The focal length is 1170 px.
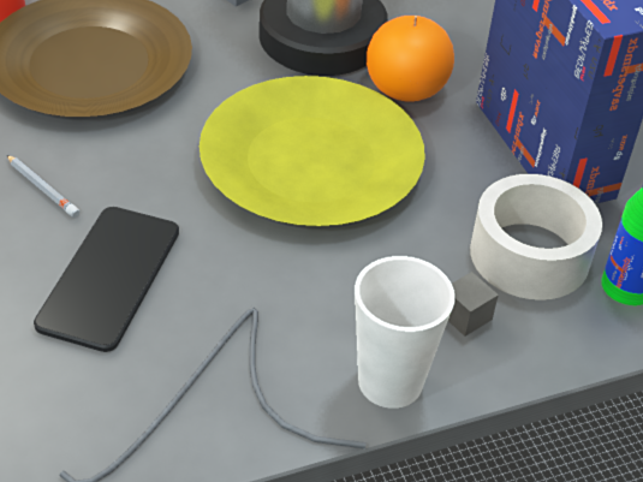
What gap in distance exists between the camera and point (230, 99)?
1.107 meters

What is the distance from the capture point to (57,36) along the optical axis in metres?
1.187

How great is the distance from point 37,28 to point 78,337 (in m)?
0.416

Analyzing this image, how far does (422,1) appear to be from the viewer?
50.00 inches

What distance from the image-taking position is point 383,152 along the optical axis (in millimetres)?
1084

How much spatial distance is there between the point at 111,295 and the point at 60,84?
0.941 ft

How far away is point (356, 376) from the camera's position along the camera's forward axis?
2.987 ft

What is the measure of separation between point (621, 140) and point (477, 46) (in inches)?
10.12

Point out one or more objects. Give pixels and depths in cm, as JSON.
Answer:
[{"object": "box", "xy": [569, 60], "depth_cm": 97.0}, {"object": "pencil", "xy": [45, 186], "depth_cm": 102.6}]

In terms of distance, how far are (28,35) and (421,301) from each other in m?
0.543

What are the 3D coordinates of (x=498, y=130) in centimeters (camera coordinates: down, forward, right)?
(-10.5, 112.1, 16.8)

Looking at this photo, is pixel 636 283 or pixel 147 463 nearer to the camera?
pixel 147 463

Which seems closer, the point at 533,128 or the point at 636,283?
the point at 636,283

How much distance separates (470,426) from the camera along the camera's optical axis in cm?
89.4

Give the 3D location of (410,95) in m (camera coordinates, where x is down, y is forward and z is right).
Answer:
(-0.139, 1.116, 0.085)

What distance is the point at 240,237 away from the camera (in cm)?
100.8

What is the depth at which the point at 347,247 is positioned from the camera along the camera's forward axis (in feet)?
3.304
